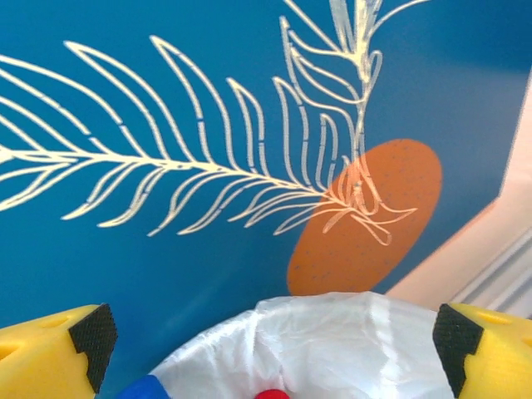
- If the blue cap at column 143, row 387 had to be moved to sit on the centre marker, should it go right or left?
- Right
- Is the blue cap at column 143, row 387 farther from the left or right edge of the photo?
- Right
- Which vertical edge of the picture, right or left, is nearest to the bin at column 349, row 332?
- Right
